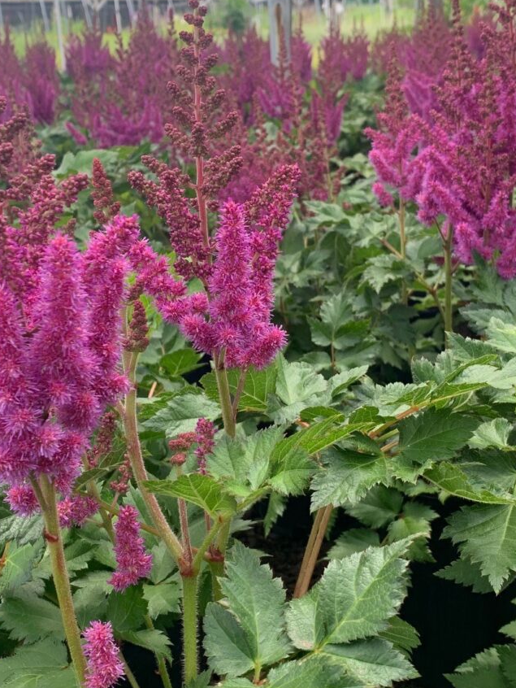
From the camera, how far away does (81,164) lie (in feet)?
12.8

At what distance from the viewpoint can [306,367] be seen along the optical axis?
166cm

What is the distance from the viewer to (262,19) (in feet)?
43.5

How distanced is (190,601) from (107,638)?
11.3 inches

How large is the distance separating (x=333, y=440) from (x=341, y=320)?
3.14 feet

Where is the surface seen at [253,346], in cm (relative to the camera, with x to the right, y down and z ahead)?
(-1, 0, 138)

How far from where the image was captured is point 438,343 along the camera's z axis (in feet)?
8.42

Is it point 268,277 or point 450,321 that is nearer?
point 268,277

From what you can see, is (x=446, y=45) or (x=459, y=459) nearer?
(x=459, y=459)

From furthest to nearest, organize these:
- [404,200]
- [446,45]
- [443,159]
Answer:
[446,45] → [404,200] → [443,159]

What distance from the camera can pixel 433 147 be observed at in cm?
236

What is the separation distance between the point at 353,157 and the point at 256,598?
12.8 feet

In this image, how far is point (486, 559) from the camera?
137 centimetres

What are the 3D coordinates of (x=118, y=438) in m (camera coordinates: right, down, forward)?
(-0.21, 0.14, 1.34)

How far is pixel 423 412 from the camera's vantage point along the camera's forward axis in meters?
1.46

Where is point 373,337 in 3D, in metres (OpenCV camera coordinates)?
(0.32, -0.02, 2.48)

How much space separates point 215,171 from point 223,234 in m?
0.14

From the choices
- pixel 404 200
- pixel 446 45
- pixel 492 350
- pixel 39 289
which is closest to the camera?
pixel 39 289

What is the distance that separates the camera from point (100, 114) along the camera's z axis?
4845 mm

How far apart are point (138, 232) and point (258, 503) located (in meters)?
1.55

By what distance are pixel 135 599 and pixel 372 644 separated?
41 centimetres

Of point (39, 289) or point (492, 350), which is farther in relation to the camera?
point (492, 350)

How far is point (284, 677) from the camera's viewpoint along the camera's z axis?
1.13 metres
